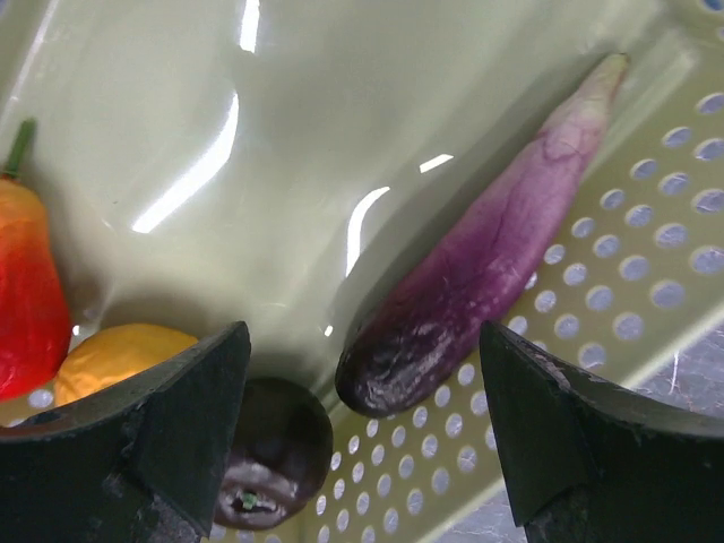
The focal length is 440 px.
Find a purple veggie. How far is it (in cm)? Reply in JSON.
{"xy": [408, 347], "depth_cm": 17.3}
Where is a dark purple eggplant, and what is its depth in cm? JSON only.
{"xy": [279, 457], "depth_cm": 18.0}
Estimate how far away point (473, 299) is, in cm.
16.5
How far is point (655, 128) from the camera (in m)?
0.17
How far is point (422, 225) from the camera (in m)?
0.19
